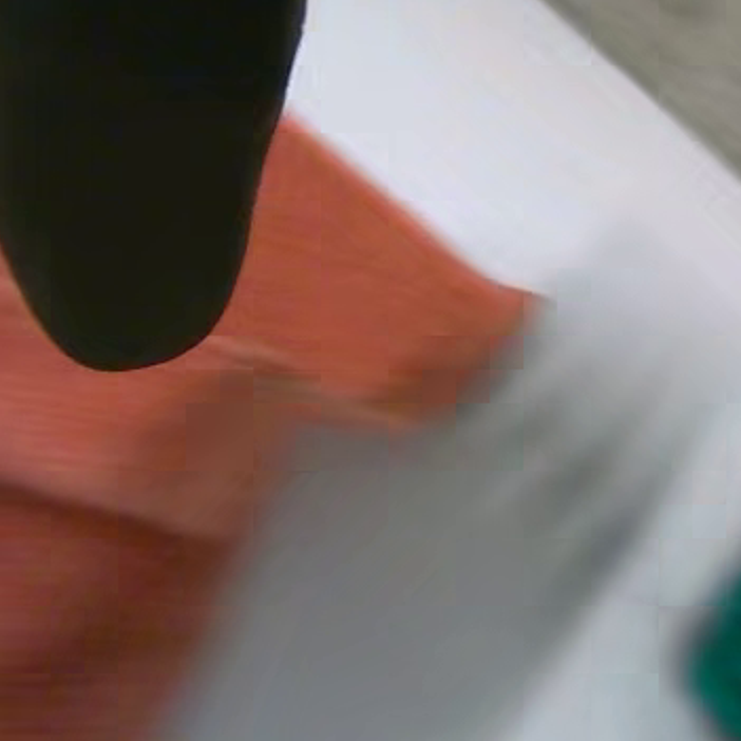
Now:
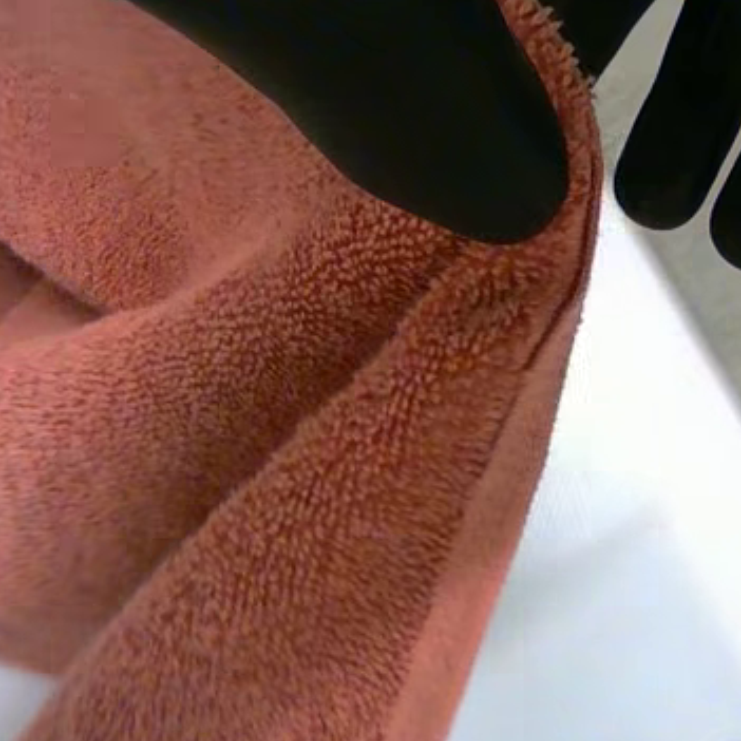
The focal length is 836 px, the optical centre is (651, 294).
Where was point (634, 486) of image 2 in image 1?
[605, 208]
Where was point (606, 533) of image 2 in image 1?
[592, 254]
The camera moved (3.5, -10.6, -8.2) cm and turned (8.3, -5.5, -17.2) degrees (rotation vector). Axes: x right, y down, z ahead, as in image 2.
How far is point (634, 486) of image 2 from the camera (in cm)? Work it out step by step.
In image 1: (605, 208)
Lens distortion: small
With the camera's turn undone = (605, 208) rotated by (-8.3, 5.5, 17.2) degrees = (694, 330)
Shift in y = 330 − 486 = -156 px
Pixels from centre = 330 − 294 = 36 px
Depth = (focal length × move down − pixels from centre × move ahead) / shift = (836 × (-10.6) − 36 × (-8.2)) / (-156) = (-8861.6 − (-295.2)) / (-156) = -8566.4 / (-156) = 54.9 cm
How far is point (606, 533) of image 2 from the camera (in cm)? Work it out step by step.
In image 1: (592, 254)
Lens distortion: small
With the camera's turn undone = (592, 254) rotated by (-8.3, 5.5, 17.2) degrees = (668, 370)
Shift in y = 370 − 533 = -163 px
Pixels from centre = 370 − 294 = 76 px
Depth = (focal length × move down − pixels from centre × move ahead) / shift = (836 × (-10.6) − 76 × (-8.2)) / (-163) = (-8861.6 − (-623.2)) / (-163) = -8238.4 / (-163) = 50.5 cm
